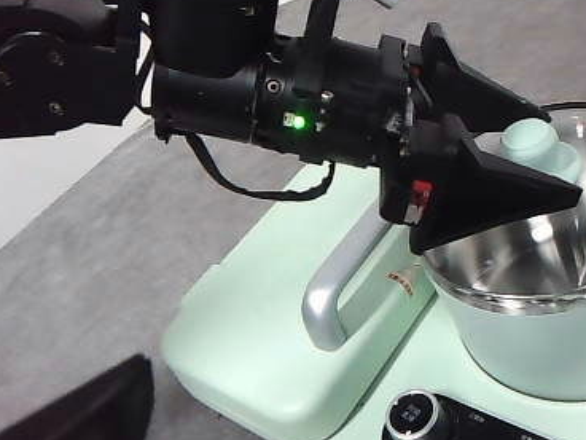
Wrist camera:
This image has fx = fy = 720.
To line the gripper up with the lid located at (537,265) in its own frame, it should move 9.0 centimetres to the right and 11.7 centimetres down.
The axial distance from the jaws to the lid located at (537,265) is 28.1 centimetres.
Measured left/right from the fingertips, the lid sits 9.0 centimetres to the right.
